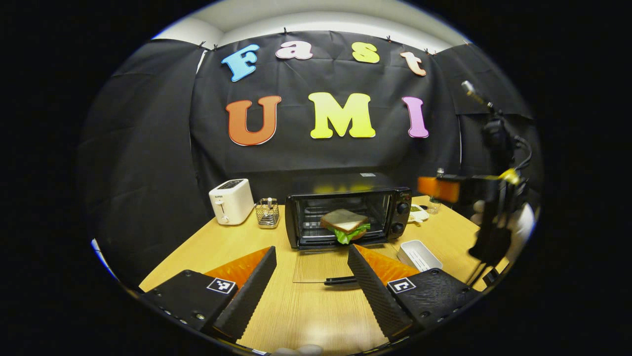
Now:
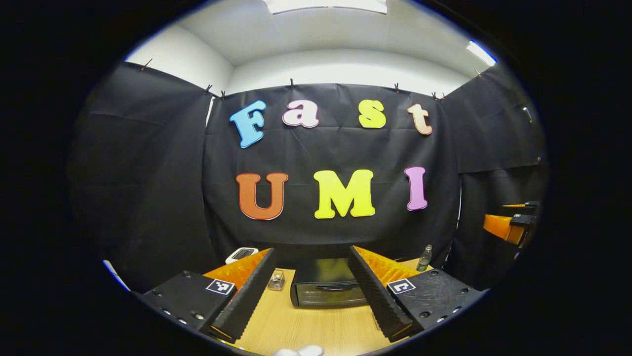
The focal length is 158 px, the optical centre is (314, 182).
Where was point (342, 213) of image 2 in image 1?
[341, 133]
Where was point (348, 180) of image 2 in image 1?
[345, 101]
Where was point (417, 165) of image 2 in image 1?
[415, 97]
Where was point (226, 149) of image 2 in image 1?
[217, 86]
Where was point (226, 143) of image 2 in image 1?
[217, 81]
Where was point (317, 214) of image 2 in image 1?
[313, 134]
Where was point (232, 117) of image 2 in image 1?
[224, 60]
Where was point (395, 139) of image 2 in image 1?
[390, 74]
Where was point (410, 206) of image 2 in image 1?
[411, 133]
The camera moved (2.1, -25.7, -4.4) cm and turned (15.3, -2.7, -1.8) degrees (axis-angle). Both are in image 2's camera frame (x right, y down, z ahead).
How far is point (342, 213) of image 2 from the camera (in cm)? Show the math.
Match in image 1: (341, 133)
Lens distortion: too large to triangulate
Depth by eye ≈ 86.4 cm
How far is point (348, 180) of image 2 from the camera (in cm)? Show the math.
Match in image 1: (345, 101)
Lens distortion: too large to triangulate
Depth by eye ≈ 88.1 cm
